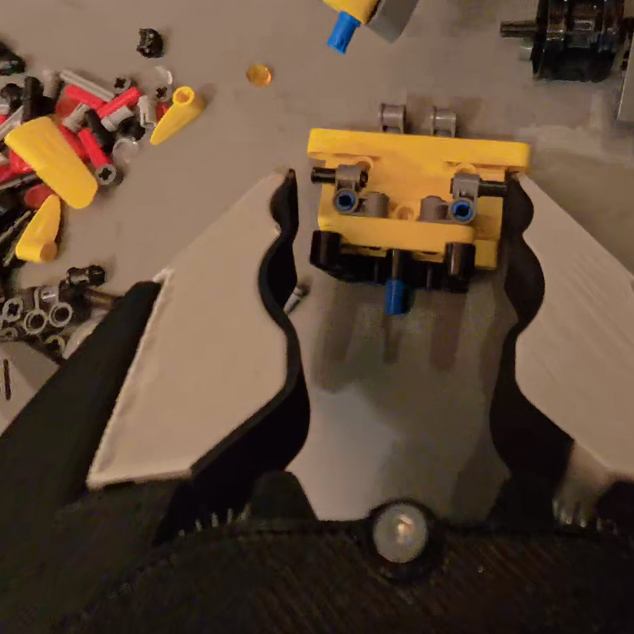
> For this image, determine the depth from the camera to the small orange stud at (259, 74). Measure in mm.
It's about 163 mm away.
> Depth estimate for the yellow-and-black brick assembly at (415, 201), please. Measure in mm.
Estimated at 136 mm.
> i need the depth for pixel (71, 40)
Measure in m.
The camera is 0.185 m from pixel (71, 40).
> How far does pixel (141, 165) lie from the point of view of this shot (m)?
It's about 0.174 m away.
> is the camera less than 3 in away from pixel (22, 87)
No
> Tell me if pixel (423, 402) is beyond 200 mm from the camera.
No
